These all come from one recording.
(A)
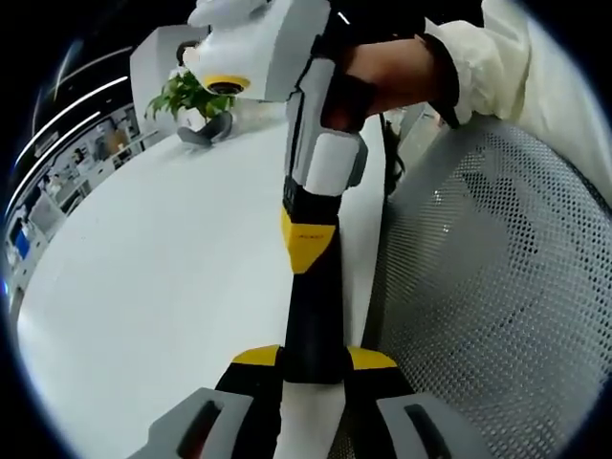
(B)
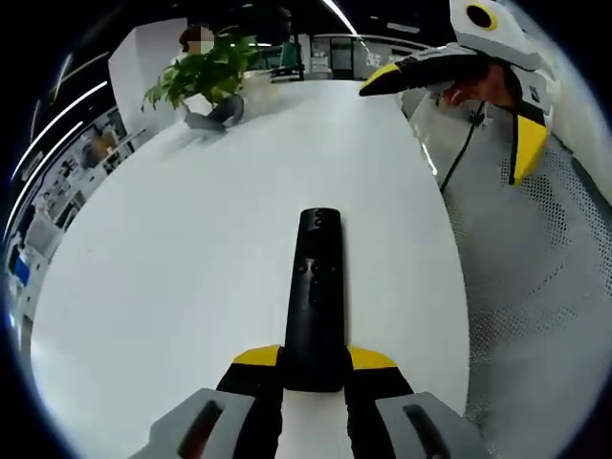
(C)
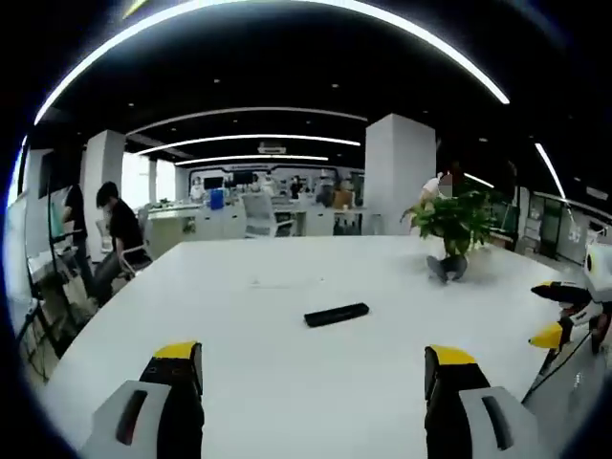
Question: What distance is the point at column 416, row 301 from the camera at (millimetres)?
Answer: Roughly 479 mm.

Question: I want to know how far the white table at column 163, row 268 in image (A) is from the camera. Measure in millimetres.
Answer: Roughly 173 mm.

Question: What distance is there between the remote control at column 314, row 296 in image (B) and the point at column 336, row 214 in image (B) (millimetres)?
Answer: Roughly 85 mm.

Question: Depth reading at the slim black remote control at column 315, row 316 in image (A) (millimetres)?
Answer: Roughly 126 mm.

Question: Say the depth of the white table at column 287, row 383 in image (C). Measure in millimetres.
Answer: Roughly 249 mm.

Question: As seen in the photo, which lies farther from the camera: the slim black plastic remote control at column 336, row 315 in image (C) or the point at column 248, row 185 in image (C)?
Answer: The point at column 248, row 185 in image (C).

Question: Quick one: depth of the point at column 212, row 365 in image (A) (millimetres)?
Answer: Roughly 113 mm.

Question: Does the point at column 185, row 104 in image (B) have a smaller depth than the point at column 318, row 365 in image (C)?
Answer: No.

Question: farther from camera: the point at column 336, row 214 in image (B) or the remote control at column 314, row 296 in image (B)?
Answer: The point at column 336, row 214 in image (B).

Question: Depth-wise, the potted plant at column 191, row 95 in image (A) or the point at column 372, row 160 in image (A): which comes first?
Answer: The point at column 372, row 160 in image (A).

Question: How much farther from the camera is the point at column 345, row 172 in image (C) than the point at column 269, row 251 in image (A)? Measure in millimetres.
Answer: 5104 mm.

